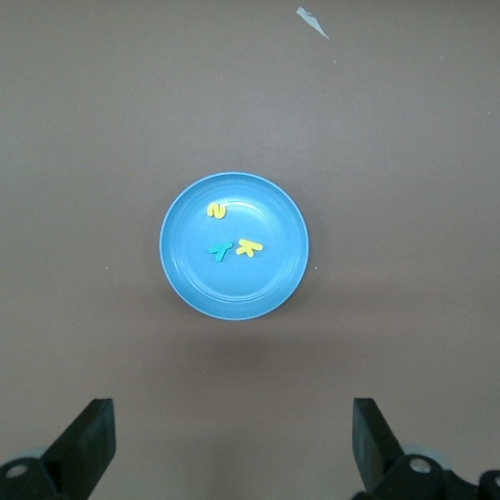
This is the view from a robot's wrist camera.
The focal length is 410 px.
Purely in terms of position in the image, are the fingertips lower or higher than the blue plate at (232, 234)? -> Lower
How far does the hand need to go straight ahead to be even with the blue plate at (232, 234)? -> 15.4 inches
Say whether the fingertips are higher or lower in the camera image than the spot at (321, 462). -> Higher
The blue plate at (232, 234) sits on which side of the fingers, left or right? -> Left
